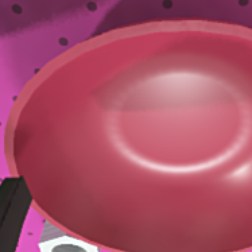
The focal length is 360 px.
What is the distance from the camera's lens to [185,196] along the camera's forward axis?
17.9 centimetres

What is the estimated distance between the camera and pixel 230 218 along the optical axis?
0.170 metres

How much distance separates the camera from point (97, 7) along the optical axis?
0.128 meters

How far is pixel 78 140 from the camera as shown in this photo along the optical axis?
159mm

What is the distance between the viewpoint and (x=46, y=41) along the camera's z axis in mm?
140

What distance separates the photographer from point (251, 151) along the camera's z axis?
6.30 inches

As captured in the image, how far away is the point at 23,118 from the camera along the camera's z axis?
0.123 metres
